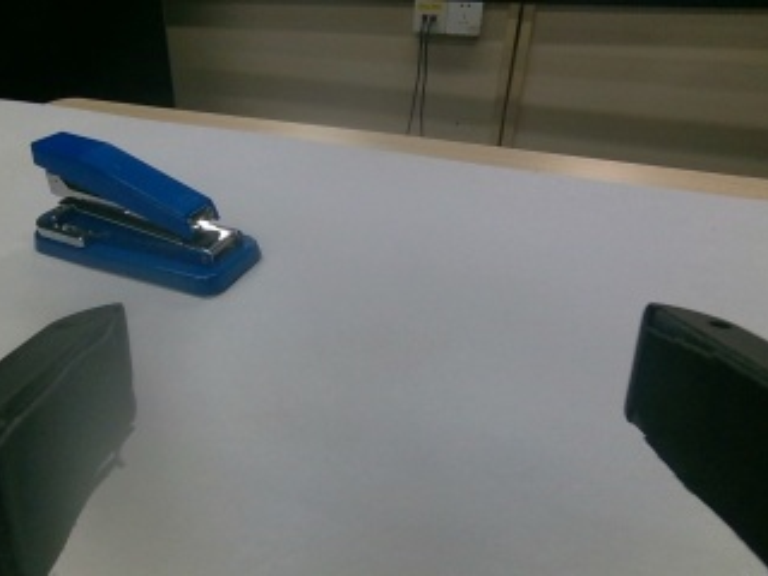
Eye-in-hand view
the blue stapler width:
6 centimetres
